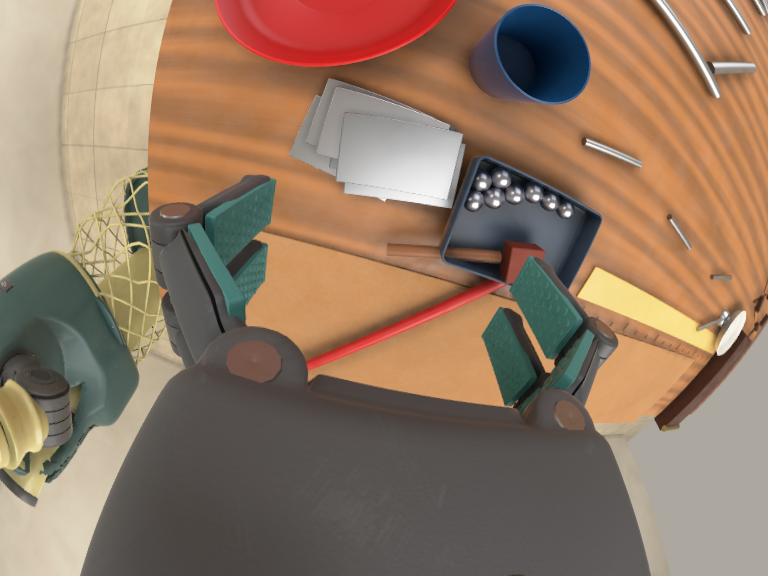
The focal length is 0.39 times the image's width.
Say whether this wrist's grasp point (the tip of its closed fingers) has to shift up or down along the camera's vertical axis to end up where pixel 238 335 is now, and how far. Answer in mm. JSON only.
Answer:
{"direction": "down", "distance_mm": 17}

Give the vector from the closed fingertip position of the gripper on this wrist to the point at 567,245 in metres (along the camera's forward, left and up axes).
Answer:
(0.215, -0.242, 0.048)

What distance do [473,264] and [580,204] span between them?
155 mm

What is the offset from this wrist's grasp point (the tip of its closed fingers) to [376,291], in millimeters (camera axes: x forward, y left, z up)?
(283, 14, -14)

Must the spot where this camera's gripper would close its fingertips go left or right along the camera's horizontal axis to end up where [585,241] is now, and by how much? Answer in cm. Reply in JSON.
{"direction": "right", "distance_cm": 25.4}

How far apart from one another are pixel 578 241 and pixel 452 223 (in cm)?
18.2

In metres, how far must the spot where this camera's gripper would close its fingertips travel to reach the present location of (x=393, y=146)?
0.22

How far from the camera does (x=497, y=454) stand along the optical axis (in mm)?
34

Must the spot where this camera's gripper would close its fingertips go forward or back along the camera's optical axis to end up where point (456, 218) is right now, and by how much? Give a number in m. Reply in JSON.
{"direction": "forward", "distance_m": 0.180}

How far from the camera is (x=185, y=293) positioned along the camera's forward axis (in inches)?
2.01

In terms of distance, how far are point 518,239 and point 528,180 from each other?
0.08 m

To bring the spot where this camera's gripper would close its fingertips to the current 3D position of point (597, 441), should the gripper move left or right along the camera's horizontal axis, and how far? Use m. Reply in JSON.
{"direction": "right", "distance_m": 0.035}

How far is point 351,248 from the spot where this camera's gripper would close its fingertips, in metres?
0.26

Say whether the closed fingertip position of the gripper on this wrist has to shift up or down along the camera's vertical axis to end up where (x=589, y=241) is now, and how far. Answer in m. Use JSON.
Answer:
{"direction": "up", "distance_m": 0.049}

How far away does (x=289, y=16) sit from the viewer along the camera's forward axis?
0.697 ft

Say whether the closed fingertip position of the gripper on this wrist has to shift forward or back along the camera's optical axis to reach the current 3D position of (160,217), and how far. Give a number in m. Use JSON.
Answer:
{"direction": "back", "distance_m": 0.069}

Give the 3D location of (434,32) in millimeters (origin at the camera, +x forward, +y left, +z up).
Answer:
(233, -54, 275)

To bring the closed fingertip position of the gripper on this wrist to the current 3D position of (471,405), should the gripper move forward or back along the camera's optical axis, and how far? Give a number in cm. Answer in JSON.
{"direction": "back", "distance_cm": 8.1}

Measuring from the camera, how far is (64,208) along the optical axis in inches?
39.45

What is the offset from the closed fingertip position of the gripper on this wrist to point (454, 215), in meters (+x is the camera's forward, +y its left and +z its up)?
(0.189, -0.074, 0.071)
